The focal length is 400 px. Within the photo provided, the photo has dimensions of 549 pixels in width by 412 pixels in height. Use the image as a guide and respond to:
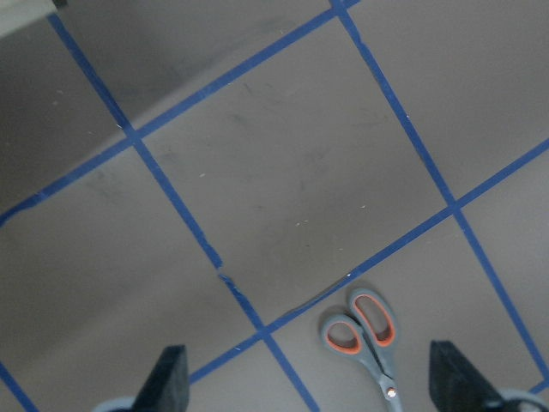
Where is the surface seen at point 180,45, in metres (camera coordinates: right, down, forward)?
(-0.090, -0.155, 0.379)

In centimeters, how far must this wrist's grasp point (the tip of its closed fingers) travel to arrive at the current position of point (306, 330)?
26.6

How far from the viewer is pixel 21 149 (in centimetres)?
37.5

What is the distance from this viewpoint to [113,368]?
0.402 metres

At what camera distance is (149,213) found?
15.38 inches

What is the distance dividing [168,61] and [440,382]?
352 mm

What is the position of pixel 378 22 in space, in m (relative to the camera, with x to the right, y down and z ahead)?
(0.102, -0.183, 0.393)

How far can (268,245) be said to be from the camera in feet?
1.325

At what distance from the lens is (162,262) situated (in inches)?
15.59

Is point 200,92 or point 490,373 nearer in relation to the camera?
point 200,92

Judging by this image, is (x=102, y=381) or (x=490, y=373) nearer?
(x=102, y=381)

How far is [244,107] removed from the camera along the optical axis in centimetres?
38.9

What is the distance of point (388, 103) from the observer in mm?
401

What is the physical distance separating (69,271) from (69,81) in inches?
7.18

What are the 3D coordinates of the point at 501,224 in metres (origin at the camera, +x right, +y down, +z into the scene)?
(0.241, 0.018, 0.423)

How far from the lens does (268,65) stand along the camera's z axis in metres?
0.388

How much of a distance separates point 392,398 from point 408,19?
393 mm

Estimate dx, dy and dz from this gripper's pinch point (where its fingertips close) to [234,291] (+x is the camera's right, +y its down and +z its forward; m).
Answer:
(-0.054, 0.027, 0.245)

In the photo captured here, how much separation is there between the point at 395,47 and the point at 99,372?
44.0 centimetres

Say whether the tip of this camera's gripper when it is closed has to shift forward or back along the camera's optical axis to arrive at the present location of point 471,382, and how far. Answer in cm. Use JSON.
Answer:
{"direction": "back", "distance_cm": 4.5}

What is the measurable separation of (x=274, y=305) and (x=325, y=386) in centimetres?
10.6

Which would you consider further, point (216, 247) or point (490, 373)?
point (490, 373)

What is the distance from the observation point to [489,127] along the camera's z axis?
41.2 cm

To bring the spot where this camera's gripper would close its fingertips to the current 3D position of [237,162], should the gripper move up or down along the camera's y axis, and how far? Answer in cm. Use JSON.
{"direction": "up", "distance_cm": 10.2}

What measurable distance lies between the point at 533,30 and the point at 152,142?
402mm
